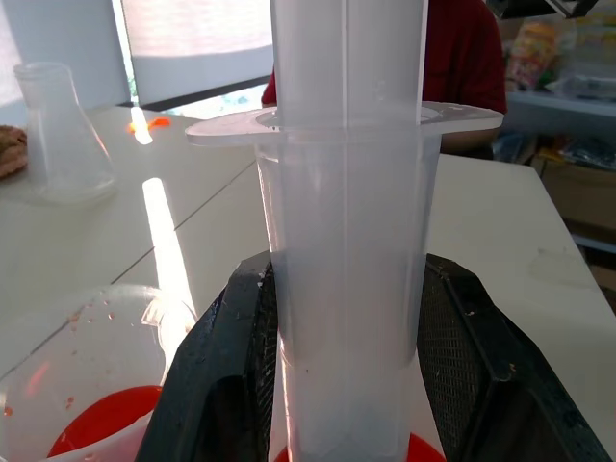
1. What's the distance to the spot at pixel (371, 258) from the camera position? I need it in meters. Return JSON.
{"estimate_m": 0.078}
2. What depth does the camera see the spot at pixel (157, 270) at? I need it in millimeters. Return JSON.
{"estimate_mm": 348}
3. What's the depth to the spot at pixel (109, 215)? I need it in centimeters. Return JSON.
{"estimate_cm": 42.5}
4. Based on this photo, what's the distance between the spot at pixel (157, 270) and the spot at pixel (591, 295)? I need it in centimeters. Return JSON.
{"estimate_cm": 39.5}
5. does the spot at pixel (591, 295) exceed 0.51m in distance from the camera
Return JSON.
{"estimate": false}
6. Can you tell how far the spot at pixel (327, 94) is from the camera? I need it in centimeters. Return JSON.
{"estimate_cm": 7.0}
